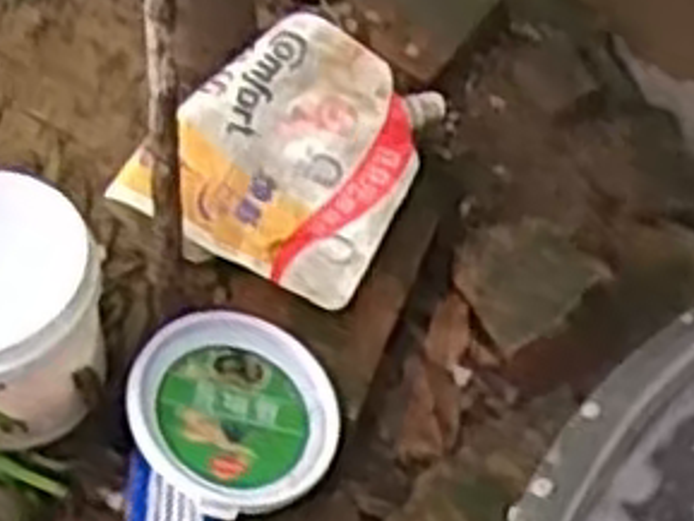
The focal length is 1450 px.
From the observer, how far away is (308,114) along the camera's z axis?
928 mm

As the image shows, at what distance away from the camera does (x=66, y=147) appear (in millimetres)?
1015

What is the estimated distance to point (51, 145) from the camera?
1017mm

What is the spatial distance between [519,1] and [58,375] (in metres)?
0.51

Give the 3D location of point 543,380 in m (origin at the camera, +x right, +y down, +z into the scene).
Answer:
(0.123, 0.075, 0.901)

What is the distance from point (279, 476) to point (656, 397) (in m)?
0.22

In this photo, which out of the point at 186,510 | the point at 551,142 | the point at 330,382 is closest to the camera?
the point at 186,510

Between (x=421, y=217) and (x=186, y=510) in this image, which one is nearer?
(x=186, y=510)

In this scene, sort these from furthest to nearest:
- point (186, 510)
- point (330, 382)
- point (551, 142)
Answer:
point (551, 142) > point (330, 382) > point (186, 510)

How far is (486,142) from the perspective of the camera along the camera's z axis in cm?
104.7

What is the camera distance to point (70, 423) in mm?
853

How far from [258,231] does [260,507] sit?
0.602 ft

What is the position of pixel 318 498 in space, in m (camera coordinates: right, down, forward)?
(-0.017, 0.139, 0.844)

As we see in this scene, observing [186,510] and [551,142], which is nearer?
[186,510]

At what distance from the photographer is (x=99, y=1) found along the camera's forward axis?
3.767 feet

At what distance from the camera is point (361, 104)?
3.070 feet

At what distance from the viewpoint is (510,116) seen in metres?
1.06

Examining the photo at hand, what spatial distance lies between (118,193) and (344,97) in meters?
0.16

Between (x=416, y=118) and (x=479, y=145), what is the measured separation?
4.62 inches

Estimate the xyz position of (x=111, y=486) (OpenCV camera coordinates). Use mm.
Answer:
(-138, 132, 849)

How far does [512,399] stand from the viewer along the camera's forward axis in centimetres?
90.9

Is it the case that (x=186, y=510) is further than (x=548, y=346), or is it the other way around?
(x=548, y=346)

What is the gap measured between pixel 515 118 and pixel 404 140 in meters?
0.15
